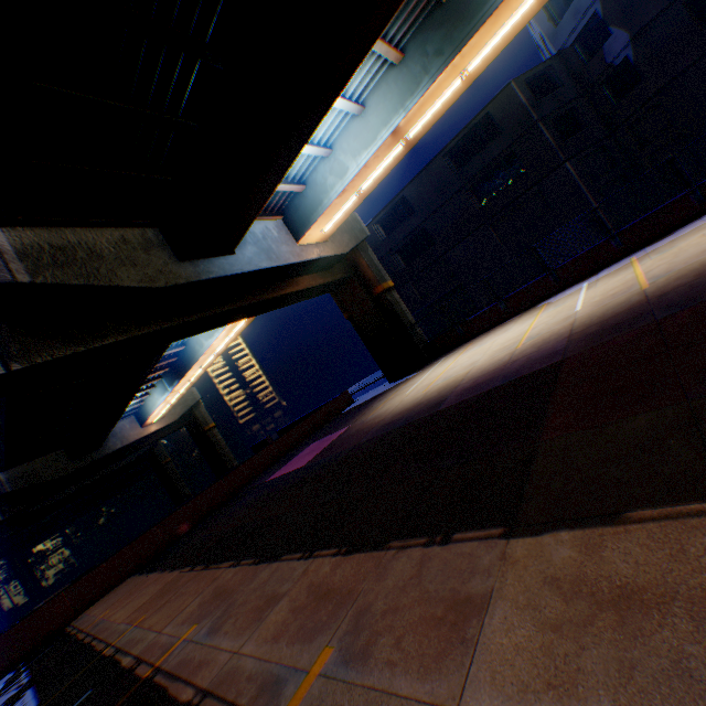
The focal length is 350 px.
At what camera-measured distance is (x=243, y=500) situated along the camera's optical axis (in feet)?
43.5

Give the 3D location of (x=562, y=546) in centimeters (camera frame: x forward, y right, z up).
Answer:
(267, 158, -147)

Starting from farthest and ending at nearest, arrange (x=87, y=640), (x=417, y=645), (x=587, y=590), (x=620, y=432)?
1. (x=87, y=640)
2. (x=620, y=432)
3. (x=417, y=645)
4. (x=587, y=590)

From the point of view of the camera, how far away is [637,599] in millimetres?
2020

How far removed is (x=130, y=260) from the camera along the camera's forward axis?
9.81 meters

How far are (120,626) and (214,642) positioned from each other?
498 cm

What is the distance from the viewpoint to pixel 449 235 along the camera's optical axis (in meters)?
26.7

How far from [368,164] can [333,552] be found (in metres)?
12.0

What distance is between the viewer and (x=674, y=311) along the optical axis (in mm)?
5562

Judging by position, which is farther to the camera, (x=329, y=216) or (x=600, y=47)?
(x=600, y=47)

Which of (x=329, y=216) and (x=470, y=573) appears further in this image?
(x=329, y=216)

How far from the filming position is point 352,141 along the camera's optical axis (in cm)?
1216

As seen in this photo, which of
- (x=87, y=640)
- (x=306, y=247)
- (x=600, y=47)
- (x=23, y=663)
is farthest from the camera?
(x=600, y=47)

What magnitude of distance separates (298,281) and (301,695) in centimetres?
1475

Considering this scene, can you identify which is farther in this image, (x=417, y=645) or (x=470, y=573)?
(x=470, y=573)

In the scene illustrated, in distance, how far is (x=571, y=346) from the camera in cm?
697

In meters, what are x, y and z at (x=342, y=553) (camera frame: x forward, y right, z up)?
(4.66, -0.14, -2.64)

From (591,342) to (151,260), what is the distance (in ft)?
36.7

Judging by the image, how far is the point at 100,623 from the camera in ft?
28.7

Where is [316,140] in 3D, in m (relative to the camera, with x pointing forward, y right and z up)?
(12.05, -1.26, 7.25)

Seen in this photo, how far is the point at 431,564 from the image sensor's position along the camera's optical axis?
338cm

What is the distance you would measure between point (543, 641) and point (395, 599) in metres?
1.44

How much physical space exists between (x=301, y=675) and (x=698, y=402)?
14.2ft
